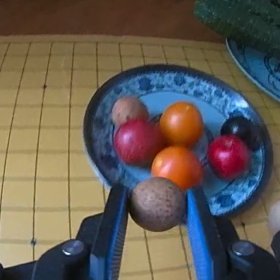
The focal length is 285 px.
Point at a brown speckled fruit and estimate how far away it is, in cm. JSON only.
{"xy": [157, 204], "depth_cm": 10.9}
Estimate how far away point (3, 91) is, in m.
0.22
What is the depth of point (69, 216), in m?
0.17
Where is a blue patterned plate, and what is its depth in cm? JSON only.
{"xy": [238, 200], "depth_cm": 18.7}
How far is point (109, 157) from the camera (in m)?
0.19
